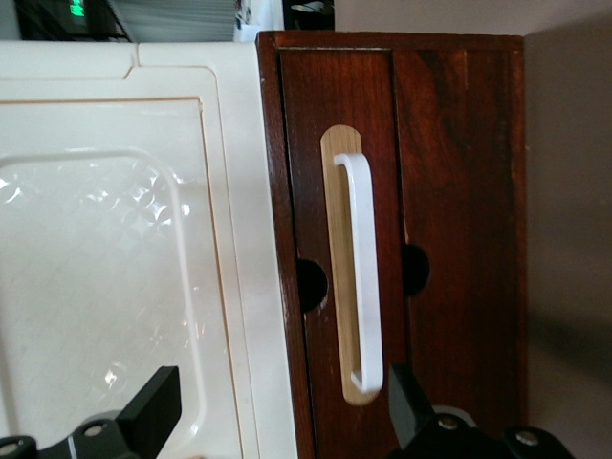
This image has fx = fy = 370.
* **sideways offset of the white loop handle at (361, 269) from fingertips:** right 4.6 centimetres
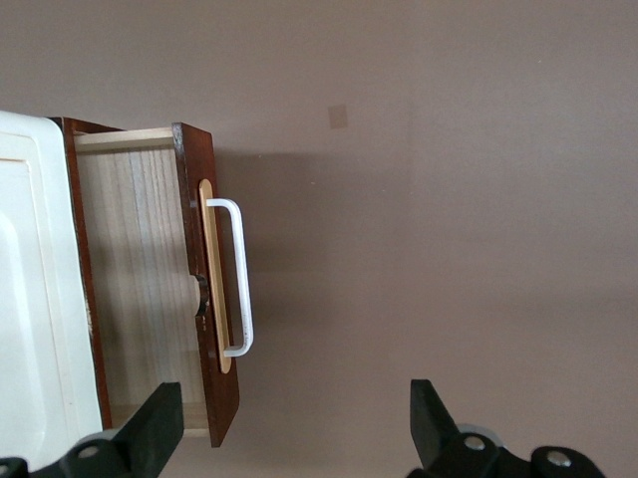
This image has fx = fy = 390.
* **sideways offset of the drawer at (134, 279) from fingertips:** left 18.6 centimetres
